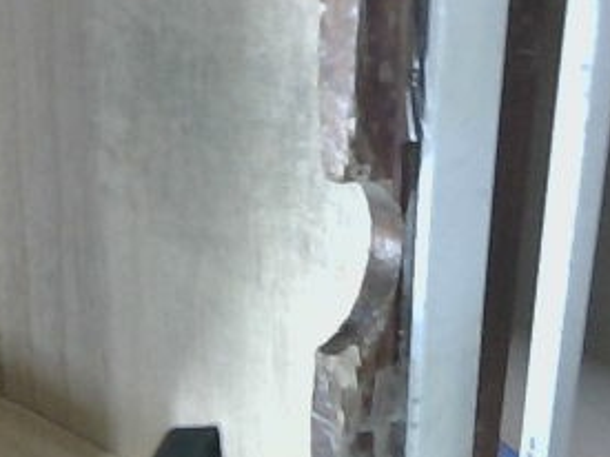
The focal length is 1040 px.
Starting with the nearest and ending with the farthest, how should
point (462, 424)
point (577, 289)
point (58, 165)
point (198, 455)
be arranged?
point (198, 455) → point (577, 289) → point (462, 424) → point (58, 165)

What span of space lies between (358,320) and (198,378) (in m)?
0.145

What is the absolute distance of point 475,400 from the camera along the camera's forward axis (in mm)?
261

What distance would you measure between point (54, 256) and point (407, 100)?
0.220m

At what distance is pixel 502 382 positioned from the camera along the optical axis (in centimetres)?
26.8

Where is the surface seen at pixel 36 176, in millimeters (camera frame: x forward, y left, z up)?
(387, 94, 19)

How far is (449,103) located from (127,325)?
7.80 inches

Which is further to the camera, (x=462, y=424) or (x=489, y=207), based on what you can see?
(x=462, y=424)

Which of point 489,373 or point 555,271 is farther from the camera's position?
point 489,373

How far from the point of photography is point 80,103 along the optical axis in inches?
14.07

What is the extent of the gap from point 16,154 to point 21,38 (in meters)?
0.044

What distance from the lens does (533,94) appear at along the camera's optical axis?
237mm

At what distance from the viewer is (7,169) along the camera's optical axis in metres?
0.398

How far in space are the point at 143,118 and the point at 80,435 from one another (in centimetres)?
14.5

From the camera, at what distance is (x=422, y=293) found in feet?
0.746

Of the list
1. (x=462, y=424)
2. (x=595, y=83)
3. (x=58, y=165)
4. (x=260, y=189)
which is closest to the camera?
(x=595, y=83)

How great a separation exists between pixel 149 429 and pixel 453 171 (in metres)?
0.207

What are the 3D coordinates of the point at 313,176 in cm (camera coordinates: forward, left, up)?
(29.9, -0.3, 1.5)

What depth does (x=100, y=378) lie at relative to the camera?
399 mm

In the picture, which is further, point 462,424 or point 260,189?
point 260,189

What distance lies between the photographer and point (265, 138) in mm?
307

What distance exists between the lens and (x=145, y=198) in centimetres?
35.1

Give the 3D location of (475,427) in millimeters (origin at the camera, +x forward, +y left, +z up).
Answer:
(265, -44, -51)
